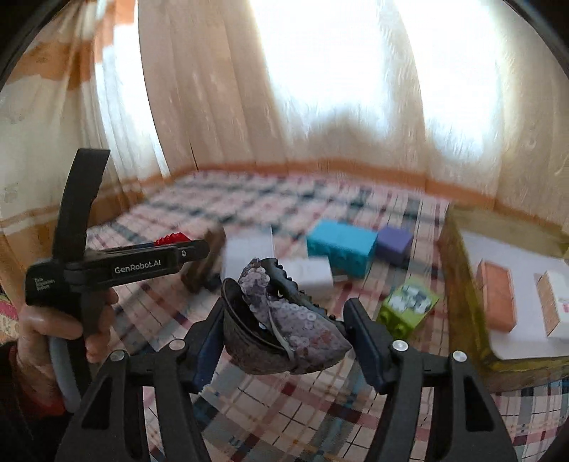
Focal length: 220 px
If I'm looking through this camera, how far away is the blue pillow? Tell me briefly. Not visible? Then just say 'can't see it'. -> can't see it
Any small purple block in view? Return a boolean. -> True
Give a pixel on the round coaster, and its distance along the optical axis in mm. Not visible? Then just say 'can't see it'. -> can't see it
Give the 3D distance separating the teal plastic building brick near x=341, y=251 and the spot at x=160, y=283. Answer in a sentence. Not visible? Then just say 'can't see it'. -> The teal plastic building brick near x=341, y=251 and the spot at x=160, y=283 are 206 millimeters apart.
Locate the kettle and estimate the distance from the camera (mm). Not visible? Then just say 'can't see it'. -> can't see it
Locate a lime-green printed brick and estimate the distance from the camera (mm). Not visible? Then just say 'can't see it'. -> x=409, y=309, 129 millimeters
